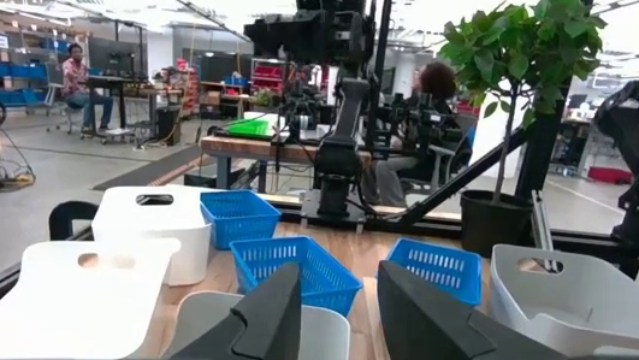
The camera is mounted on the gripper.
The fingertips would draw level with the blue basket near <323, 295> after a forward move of 0.253 metres.
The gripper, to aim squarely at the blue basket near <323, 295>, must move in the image down.
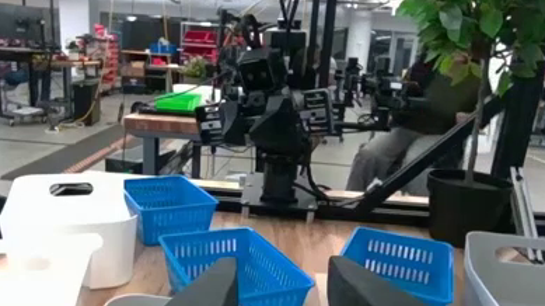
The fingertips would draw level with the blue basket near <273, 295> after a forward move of 0.253 metres.
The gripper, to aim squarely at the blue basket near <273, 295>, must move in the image down.
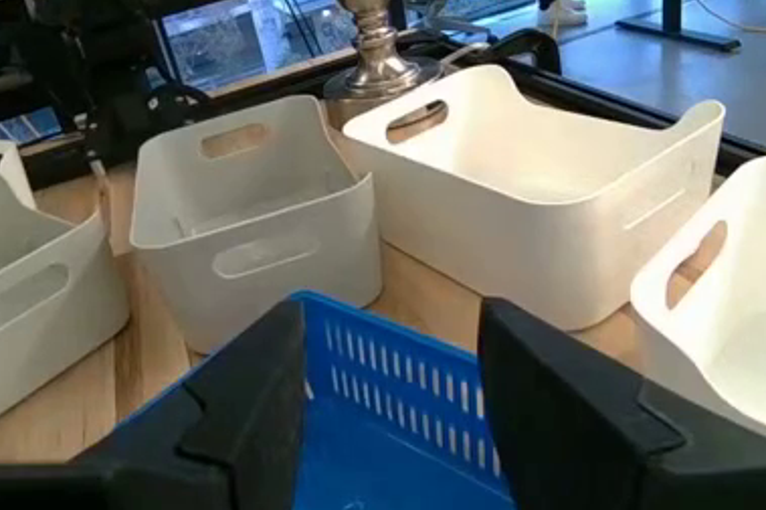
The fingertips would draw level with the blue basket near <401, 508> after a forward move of 0.113 metres.
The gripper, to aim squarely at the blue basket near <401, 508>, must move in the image down.
